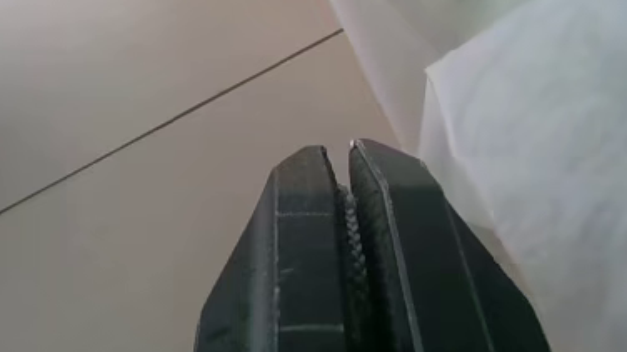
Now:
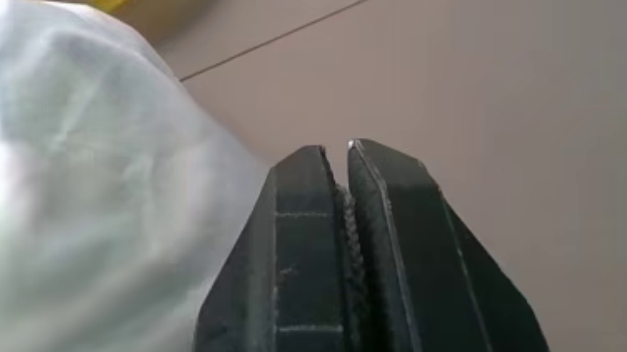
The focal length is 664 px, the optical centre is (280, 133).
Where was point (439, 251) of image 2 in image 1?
on the gripper
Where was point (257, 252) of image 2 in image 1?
on the gripper
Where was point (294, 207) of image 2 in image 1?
on the gripper
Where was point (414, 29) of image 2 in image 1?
out of view
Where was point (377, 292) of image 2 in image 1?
on the gripper
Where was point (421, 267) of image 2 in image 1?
on the gripper
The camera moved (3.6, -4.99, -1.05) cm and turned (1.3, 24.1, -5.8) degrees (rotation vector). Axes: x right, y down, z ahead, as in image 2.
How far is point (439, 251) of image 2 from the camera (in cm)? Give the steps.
Match in image 1: it moves with the camera, so can't triangulate
Estimated depth ~ 6.8 cm
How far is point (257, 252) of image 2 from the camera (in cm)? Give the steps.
Match in image 1: it moves with the camera, so can't triangulate
Estimated depth ~ 7.0 cm
